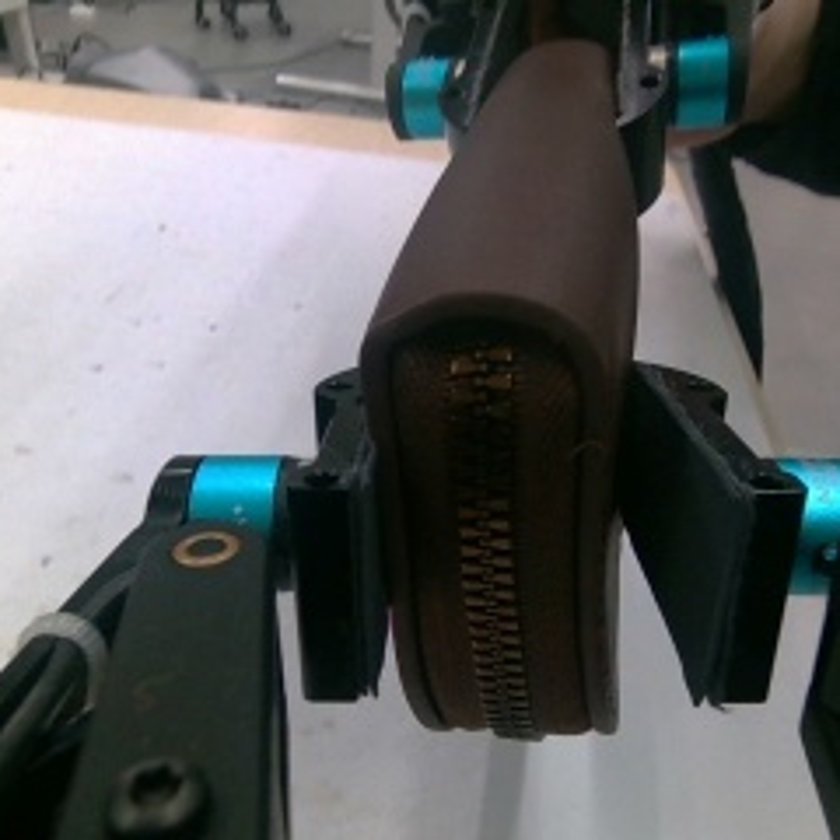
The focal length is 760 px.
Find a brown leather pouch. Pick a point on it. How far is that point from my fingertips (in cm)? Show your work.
Where the fingertips would meet: at (509, 470), depth ≈ 11.4 cm
Brown leather pouch: at (498, 341), depth ≈ 8.1 cm
Forward = object depth - fingertip depth = 8.1 - 11.4 = -3.3 cm
Right of the fingertips ≈ -0.4 cm
Down from the fingertips ≈ -1.6 cm
Distance = √(forward² + right² + down²) = √((-3.3)² + (-0.4)² + (-1.6)²) = 3.7 cm
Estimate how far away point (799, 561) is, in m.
0.081
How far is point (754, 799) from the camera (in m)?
0.156
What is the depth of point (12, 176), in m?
0.360
